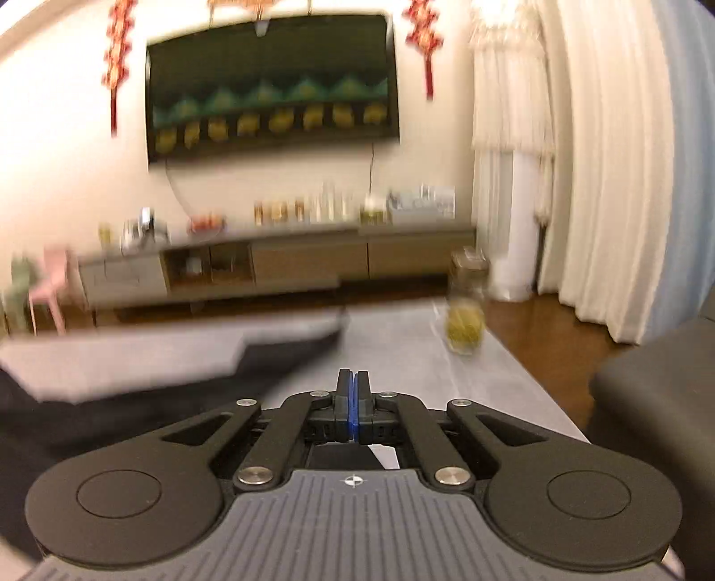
Q1. Is the spot at (558, 142) set back farther from the camera than the spot at (101, 230)?
a) No b) Yes
A1. a)

Q2. How far is the spot at (98, 161) from where the picture was taken?
a) 155 cm b) 73 cm c) 328 cm d) 35 cm
A2. a)

Q3. the depth at the spot at (399, 58)?
a) 270 cm b) 57 cm c) 95 cm d) 161 cm
A3. d)

Q4. Range to the spot at (481, 126)?
a) 100 cm b) 156 cm c) 244 cm d) 64 cm
A4. b)

Q5. Check whether the distance from the camera to the spot at (546, 221) is below 80 cm.
a) Yes b) No
A5. b)

Q6. What is the depth value of the spot at (413, 116)?
a) 176 cm b) 446 cm c) 710 cm d) 281 cm
A6. a)

Q7. Length of the straight line joining the spot at (558, 142) and the spot at (546, 221)?
a) 25 cm b) 46 cm
A7. b)

